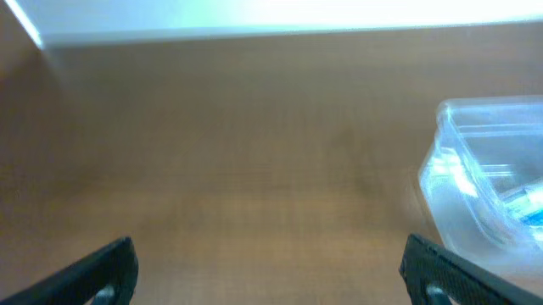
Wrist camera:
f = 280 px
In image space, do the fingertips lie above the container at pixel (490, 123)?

No.

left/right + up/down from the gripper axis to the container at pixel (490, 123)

Move 22.0 centimetres right and 2.1 centimetres down.

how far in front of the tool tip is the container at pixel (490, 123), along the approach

Looks like 19.0 centimetres.

